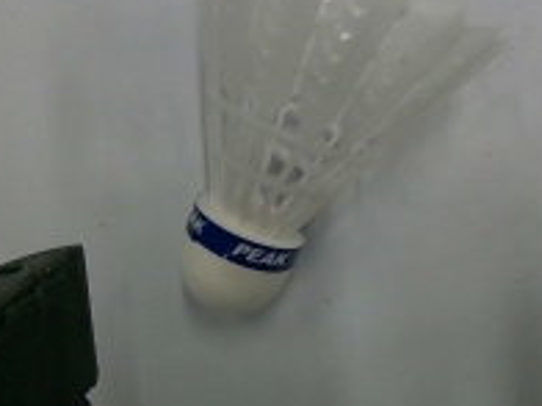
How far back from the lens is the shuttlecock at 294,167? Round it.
~12 centimeters
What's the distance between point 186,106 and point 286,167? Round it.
~5 centimeters
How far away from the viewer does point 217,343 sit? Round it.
~15 centimeters
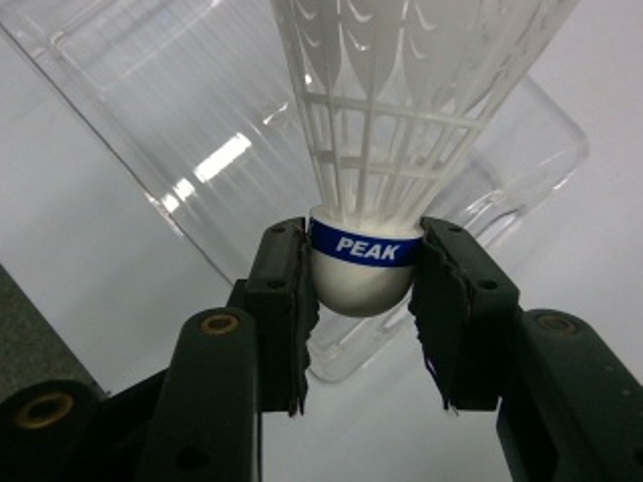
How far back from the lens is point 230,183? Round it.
~25 centimeters
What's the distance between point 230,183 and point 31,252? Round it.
~12 centimeters
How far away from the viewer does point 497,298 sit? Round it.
~7 centimeters
